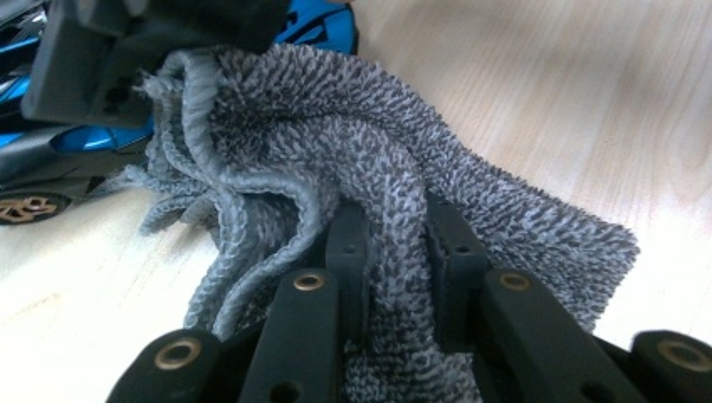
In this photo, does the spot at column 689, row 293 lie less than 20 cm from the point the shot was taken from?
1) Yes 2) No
1
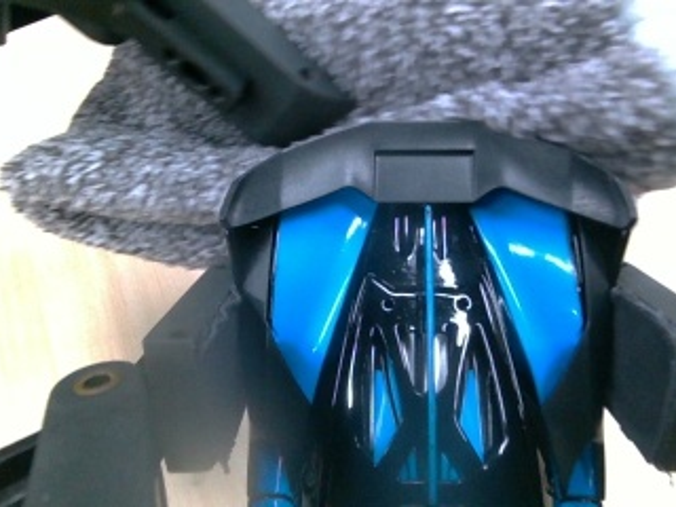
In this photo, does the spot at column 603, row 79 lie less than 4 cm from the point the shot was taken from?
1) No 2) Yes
1
